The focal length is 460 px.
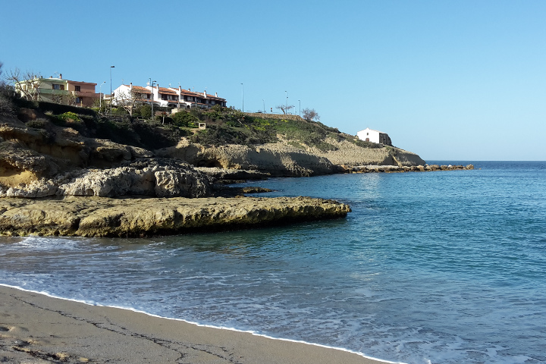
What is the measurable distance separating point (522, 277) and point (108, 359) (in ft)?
30.0

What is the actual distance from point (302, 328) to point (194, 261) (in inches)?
207

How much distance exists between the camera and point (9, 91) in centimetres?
2752

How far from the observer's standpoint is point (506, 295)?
893 centimetres

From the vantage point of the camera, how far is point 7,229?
14195mm

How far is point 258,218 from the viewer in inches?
638

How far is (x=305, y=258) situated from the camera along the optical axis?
1216 cm

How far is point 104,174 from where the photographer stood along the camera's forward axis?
1945 centimetres

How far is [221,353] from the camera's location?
568cm

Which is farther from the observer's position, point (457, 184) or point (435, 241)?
point (457, 184)

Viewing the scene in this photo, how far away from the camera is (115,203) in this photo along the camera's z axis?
16422mm

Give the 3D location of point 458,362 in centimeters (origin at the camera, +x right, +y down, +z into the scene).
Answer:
(234, 229, 577)

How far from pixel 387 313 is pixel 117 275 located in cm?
571

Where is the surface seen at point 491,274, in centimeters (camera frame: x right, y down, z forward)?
(510, 216, 1063)

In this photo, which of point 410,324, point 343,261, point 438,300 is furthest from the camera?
point 343,261

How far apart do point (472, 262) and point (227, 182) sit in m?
30.0

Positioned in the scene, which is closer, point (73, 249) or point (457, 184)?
point (73, 249)

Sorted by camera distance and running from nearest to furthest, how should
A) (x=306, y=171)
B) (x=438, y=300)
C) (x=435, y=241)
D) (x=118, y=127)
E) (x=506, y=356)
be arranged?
(x=506, y=356)
(x=438, y=300)
(x=435, y=241)
(x=118, y=127)
(x=306, y=171)

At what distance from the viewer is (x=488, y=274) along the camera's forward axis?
1070 cm

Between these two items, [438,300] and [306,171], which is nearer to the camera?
[438,300]

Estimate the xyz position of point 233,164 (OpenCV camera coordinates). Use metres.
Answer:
(-4.47, -1.92, 51.28)

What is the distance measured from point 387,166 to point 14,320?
252ft

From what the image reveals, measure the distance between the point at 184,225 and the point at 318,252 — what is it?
465 cm
